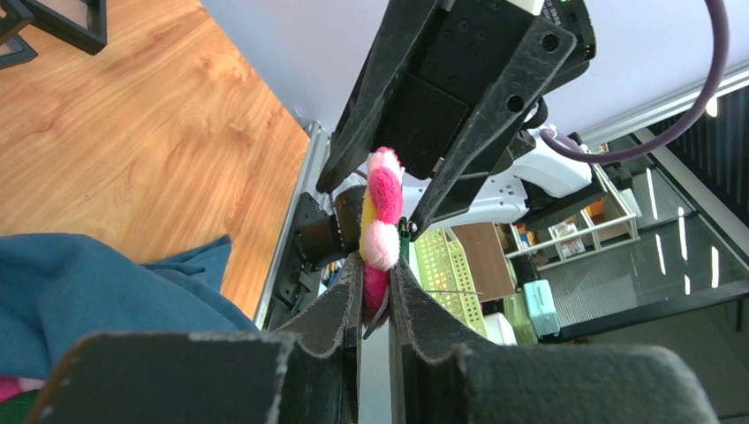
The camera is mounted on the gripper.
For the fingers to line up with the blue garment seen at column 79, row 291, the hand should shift 15 centimetres to the left.
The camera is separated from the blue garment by 19 centimetres.
